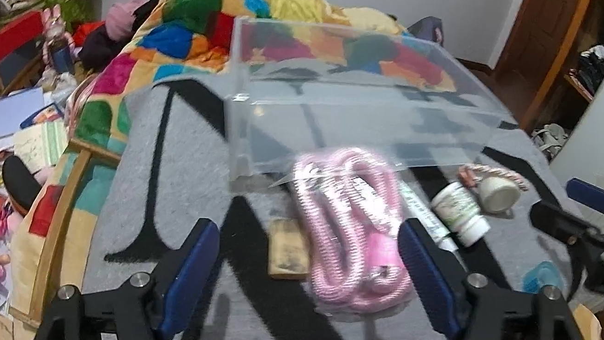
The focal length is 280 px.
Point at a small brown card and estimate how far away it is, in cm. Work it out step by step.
Position in the image: (286, 246)
Edges: (268, 248), (308, 248)
Span in pixels = 308 - 268 = 40 px
True span ≈ 2.4 cm
Distance = focal length · true span / span in pixels = 280 · 2.4 / 40 = 16.8 cm
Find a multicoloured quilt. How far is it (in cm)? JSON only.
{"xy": [187, 34], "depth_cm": 60.1}
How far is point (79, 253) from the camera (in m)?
0.23
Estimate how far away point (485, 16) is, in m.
1.81
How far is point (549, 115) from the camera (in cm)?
118.4
